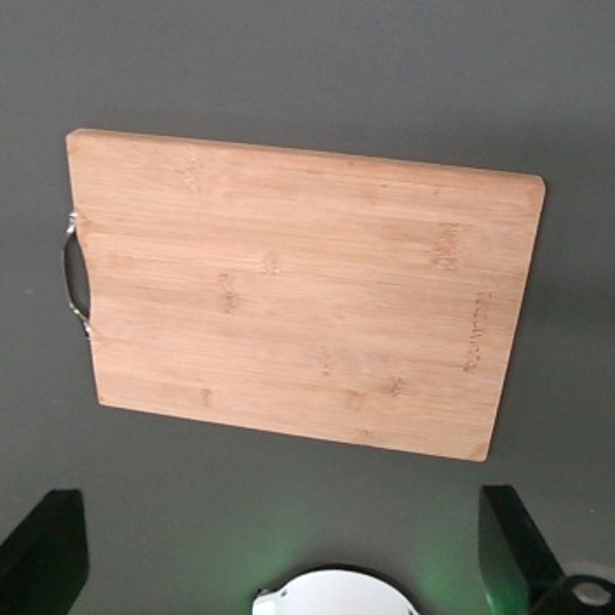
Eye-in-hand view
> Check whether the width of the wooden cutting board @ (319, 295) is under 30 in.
yes
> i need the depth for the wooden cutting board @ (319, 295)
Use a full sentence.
The wooden cutting board @ (319, 295) lies at roughly 19.7 in from the camera.
